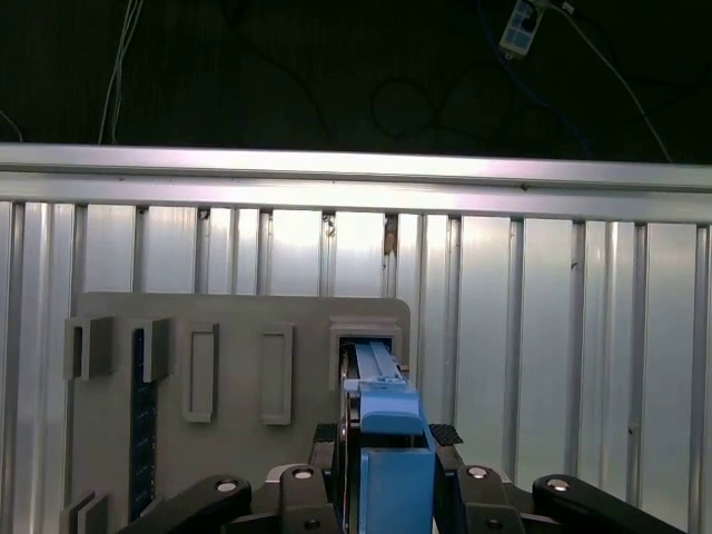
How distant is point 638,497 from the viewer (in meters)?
0.28

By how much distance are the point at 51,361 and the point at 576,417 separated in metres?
0.34

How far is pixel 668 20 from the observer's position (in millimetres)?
1119

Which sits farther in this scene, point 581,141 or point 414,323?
point 581,141

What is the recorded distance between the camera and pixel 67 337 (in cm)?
25.0

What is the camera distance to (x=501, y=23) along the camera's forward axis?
111.4cm

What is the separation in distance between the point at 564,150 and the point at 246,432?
1.12m

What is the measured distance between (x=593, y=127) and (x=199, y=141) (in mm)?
1007

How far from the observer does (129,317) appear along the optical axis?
0.27 m

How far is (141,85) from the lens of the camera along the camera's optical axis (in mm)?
1127

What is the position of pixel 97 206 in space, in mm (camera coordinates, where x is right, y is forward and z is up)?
(-166, 282, 43)

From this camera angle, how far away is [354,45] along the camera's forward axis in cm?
111.7

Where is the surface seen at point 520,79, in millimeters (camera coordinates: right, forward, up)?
(422, 1113, 494)

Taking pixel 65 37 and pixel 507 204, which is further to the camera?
pixel 65 37

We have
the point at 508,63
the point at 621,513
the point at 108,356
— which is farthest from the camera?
the point at 508,63

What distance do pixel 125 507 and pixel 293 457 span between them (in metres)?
0.11

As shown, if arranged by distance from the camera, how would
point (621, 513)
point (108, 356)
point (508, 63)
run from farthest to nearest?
point (508, 63) > point (108, 356) > point (621, 513)

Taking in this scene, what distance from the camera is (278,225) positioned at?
0.924ft

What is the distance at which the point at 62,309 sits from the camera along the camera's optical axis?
281mm

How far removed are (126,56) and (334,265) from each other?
1.17m

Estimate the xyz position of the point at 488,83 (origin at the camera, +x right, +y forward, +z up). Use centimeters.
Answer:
(34.2, 111.3, 48.2)

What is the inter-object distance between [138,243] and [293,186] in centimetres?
10.6

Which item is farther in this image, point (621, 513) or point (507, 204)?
point (507, 204)
